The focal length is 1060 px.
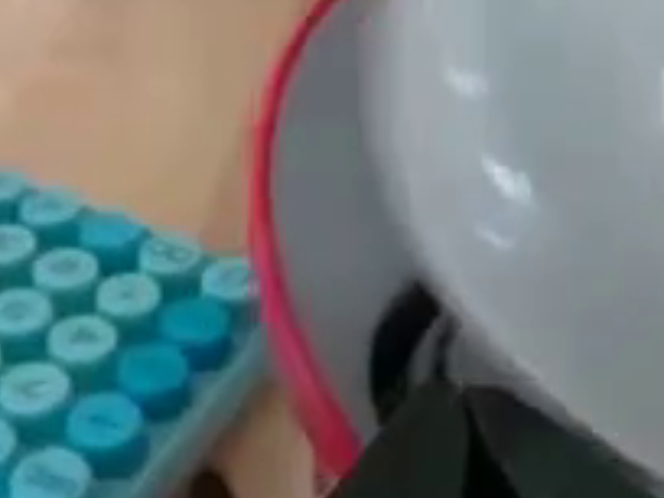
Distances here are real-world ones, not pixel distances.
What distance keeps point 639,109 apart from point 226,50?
351 millimetres

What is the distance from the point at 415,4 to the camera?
11.2cm

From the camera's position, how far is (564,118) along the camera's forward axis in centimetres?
10.8

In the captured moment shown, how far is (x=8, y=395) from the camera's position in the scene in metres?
0.238

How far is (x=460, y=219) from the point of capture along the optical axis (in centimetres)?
10.5

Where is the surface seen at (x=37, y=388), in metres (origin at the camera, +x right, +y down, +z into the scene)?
(-0.066, 0.032, 0.240)

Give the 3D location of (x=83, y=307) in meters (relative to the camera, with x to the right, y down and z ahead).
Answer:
(-0.064, 0.015, 0.273)

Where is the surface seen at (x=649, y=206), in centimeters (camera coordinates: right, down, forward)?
(3.2, -0.4, 10.5)

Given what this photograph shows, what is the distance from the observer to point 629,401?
0.102 metres

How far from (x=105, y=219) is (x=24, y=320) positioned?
0.048m

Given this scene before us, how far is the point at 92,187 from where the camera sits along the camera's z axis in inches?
14.05

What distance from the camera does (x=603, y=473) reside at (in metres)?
0.081

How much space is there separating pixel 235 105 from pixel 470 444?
1.083ft

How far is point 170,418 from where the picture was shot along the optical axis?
0.816 feet

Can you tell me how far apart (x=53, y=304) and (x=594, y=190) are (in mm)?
193

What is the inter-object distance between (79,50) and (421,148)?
34.8cm

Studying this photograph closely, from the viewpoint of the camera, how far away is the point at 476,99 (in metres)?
0.109
